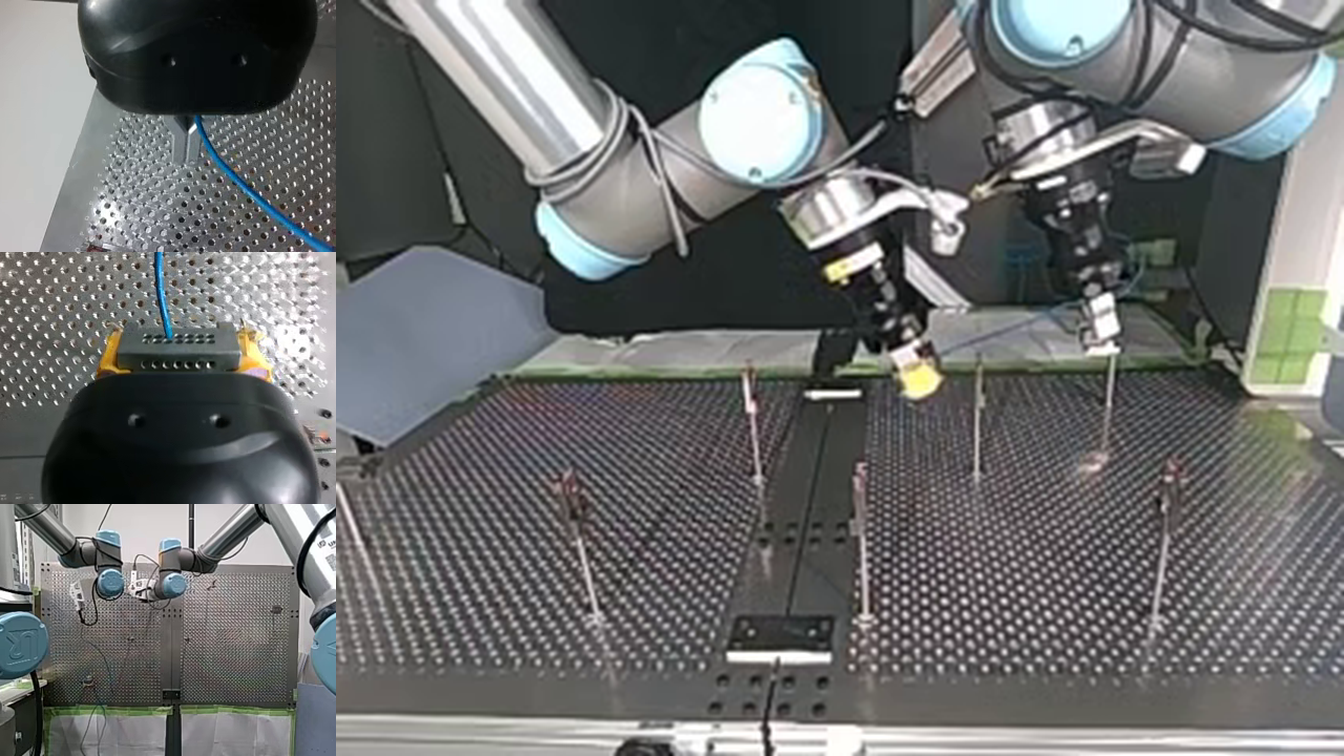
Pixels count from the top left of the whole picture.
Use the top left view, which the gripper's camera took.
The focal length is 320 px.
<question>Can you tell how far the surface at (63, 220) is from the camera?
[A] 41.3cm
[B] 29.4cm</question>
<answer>[A] 41.3cm</answer>
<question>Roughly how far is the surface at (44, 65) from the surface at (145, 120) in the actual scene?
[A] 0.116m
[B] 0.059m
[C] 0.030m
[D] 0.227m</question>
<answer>[D] 0.227m</answer>
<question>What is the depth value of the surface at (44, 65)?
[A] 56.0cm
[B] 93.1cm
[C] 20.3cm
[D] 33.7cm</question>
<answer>[A] 56.0cm</answer>
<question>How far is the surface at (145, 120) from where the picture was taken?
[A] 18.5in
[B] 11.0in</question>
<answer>[A] 18.5in</answer>
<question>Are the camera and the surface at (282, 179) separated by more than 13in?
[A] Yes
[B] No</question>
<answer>[A] Yes</answer>
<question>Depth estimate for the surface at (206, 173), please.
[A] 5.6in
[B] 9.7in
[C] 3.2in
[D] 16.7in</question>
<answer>[D] 16.7in</answer>
